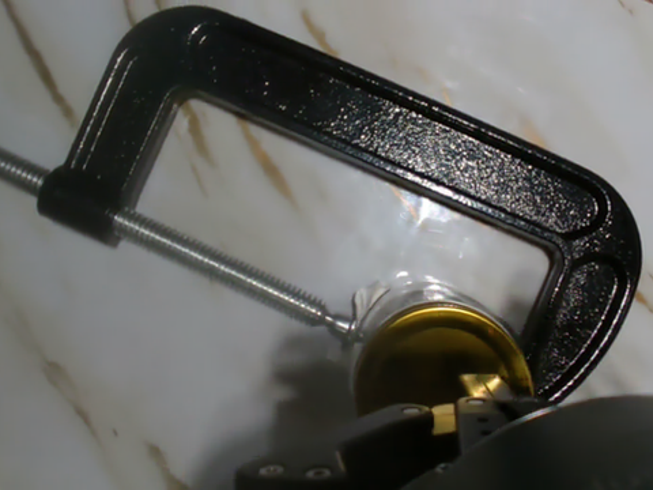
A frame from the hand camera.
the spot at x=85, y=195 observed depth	32 cm.
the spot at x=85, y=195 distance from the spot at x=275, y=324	12 cm.
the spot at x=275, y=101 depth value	33 cm.
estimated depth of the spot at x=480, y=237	33 cm.
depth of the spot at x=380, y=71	33 cm.
